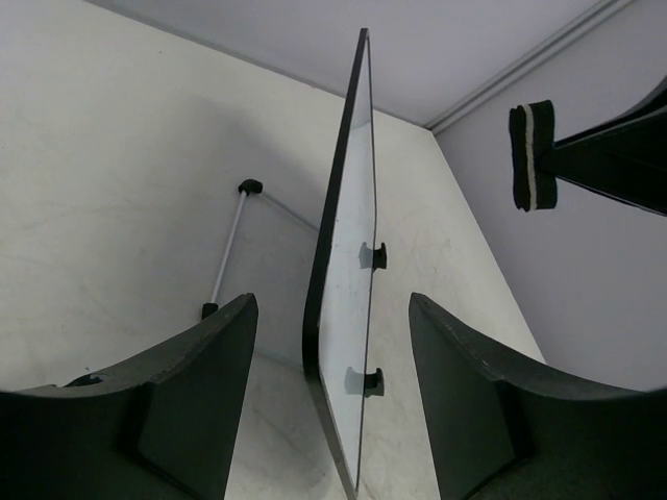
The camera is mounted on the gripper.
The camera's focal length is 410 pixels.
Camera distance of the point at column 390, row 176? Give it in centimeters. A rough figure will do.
I'd say 62 cm.

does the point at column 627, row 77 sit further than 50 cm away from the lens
Yes

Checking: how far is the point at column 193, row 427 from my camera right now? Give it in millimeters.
That's 85 mm.

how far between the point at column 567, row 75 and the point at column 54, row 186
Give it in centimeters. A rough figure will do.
~85 cm

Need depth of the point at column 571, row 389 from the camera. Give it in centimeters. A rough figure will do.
Looks like 6 cm.

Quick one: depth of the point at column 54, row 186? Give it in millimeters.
Somewhere near 246 mm.

